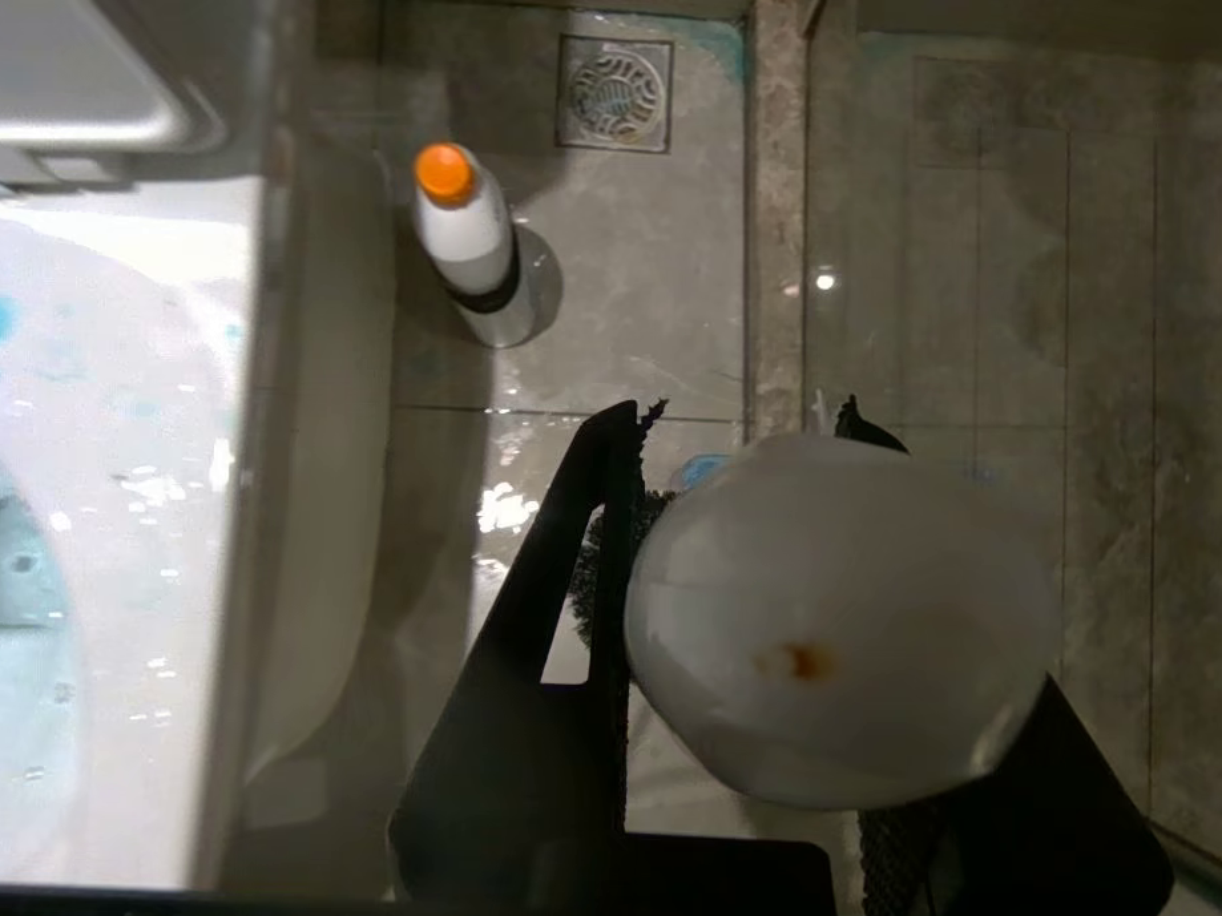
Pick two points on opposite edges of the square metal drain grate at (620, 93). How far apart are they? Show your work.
Physical size ≈ 9.8 cm
Edges: (558, 90), (670, 97)
Size in pixels = sqrt((670 - 558)^2 + (97 - 90)^2) = 112 px
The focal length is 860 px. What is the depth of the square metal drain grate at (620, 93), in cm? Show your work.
Distance = focal length * physical size / size in pixels = 860 * 9.8 / 112 = 75.2 cm
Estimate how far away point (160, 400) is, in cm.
32.3
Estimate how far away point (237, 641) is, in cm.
33.5
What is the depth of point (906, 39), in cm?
76.4
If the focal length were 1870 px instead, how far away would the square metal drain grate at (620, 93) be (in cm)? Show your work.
Distance = focal length * physical size / size in pixels = 1870 * 9.8 / 112 = 163.6 cm
